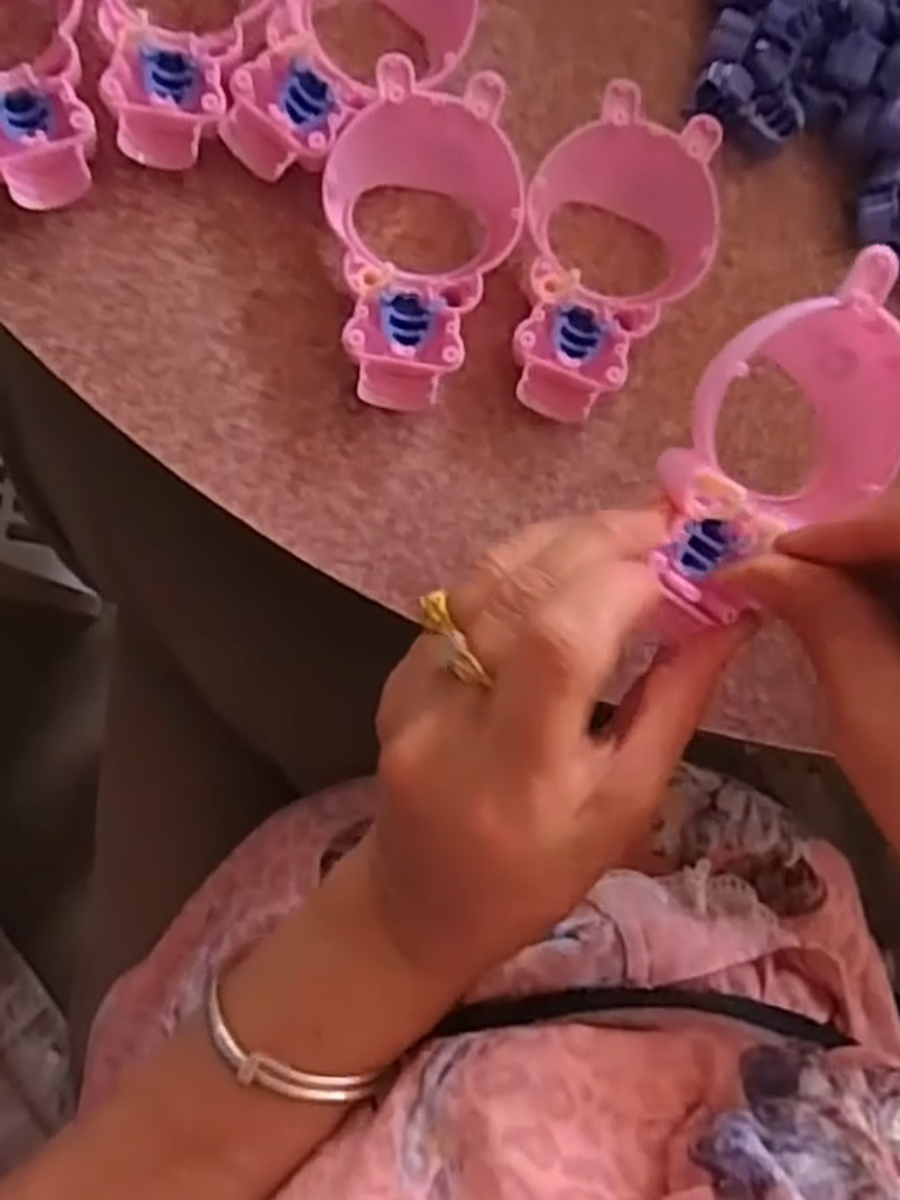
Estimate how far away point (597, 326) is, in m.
0.299
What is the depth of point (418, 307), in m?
0.292
